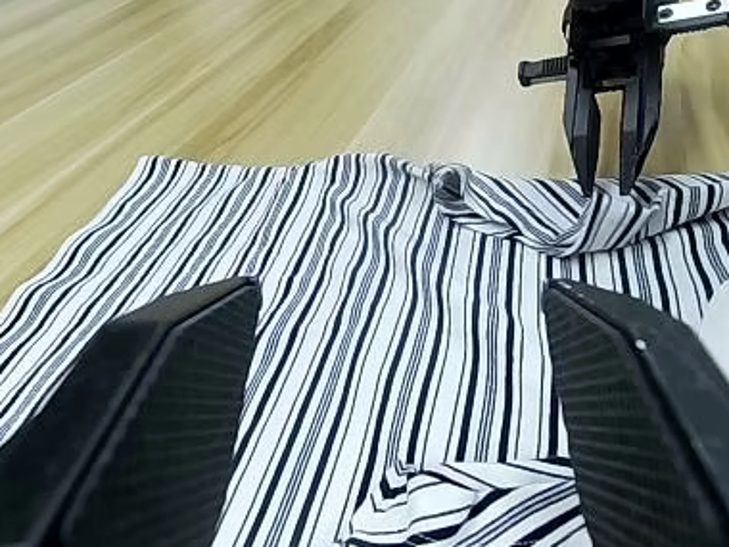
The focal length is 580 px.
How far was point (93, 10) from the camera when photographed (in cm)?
80.0

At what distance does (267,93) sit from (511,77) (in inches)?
8.35

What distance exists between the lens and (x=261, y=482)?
226 millimetres

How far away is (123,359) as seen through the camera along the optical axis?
7.1 centimetres

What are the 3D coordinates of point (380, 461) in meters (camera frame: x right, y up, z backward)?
(0.007, -0.072, -0.224)

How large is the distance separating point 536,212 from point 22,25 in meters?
0.764

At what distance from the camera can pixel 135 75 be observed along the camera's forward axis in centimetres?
59.4

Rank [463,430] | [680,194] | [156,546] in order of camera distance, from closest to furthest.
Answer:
[156,546] < [463,430] < [680,194]

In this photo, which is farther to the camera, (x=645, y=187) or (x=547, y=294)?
(x=645, y=187)

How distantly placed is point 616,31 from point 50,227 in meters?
0.355

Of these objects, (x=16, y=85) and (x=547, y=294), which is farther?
(x=16, y=85)

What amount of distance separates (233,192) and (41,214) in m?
0.127

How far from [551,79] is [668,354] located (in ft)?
0.926

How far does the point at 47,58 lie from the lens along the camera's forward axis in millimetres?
665

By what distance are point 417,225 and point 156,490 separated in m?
0.275

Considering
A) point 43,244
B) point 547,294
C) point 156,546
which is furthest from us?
point 43,244

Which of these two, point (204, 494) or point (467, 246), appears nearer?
point (204, 494)

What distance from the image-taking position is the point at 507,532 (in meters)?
0.191

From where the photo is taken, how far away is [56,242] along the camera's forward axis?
379 mm

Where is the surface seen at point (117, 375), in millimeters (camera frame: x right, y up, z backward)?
(-27, -11, -69)

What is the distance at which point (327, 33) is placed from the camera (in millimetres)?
620

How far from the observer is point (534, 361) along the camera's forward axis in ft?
0.811

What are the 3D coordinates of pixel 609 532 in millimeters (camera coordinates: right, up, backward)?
(31, -33, -72)
